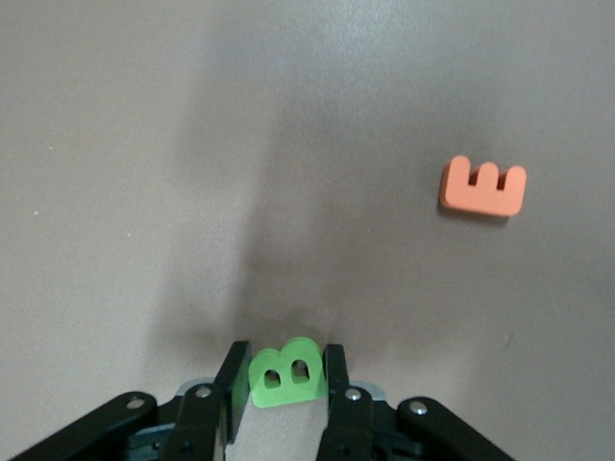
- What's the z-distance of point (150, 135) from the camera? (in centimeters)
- 16.1 cm
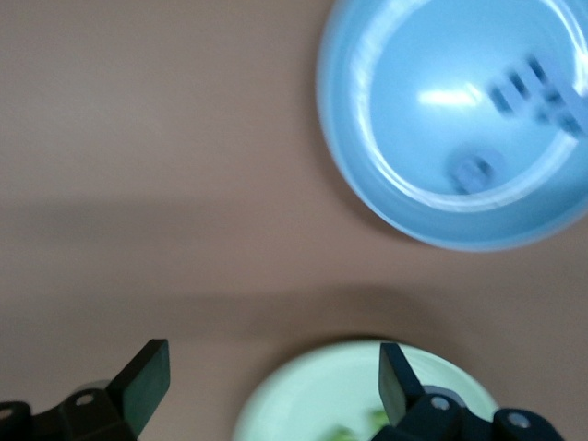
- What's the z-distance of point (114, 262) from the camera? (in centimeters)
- 26.7 cm
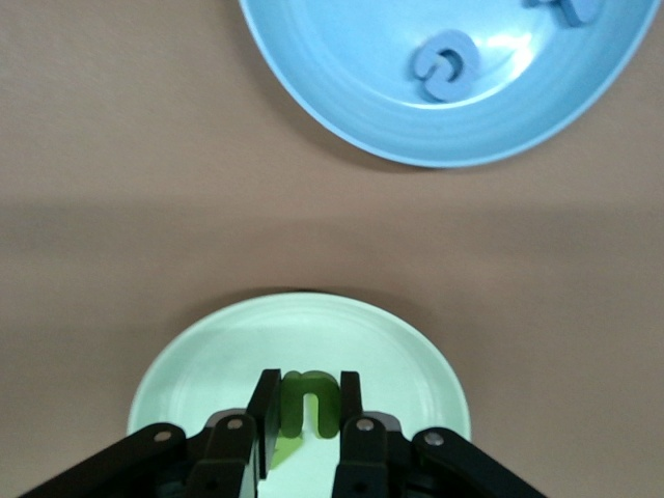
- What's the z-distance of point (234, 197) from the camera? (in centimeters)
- 22.1 cm
